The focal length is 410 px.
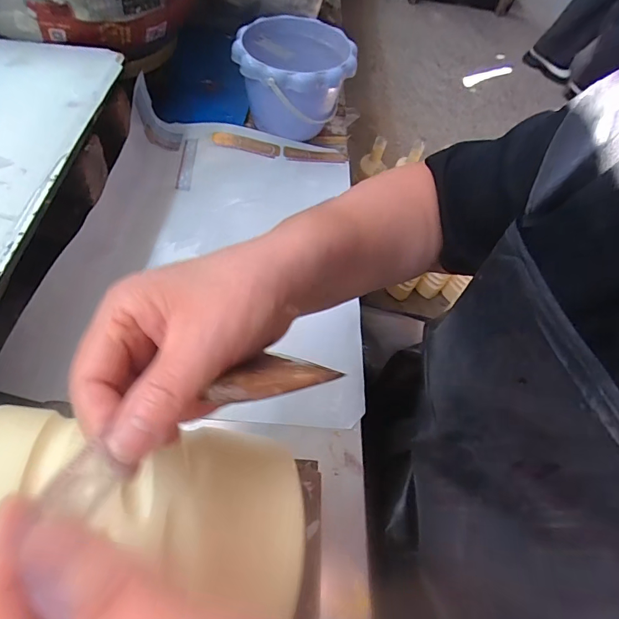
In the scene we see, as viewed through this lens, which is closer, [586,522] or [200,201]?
[586,522]

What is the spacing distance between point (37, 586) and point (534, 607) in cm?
21.2

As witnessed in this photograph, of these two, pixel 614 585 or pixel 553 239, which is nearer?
pixel 614 585

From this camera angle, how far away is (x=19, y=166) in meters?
0.308

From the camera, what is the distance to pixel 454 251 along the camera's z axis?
0.320 meters

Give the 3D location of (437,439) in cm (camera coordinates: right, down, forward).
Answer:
(8.5, 8.7, 28.5)

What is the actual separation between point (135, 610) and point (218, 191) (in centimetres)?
47.1

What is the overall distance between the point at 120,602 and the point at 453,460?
0.211m

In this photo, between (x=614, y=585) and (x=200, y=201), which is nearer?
(x=614, y=585)

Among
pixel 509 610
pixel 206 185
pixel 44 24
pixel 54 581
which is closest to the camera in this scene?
pixel 54 581

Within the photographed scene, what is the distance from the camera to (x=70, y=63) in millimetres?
391

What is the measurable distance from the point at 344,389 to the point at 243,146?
34.9 centimetres

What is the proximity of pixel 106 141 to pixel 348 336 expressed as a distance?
0.319 metres

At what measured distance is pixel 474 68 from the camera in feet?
7.737

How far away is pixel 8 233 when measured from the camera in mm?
276

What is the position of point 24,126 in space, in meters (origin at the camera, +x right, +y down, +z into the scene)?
(-0.248, -0.159, 0.331)

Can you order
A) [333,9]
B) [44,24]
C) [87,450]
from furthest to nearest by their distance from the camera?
[333,9] → [44,24] → [87,450]

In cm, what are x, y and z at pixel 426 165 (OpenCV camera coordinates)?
(9.5, -11.9, 33.9)

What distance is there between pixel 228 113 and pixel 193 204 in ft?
0.540

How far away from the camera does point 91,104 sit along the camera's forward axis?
0.354m

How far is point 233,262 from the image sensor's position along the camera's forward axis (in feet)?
0.609

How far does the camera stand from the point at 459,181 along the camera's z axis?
0.305 metres

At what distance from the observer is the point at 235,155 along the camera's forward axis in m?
0.524
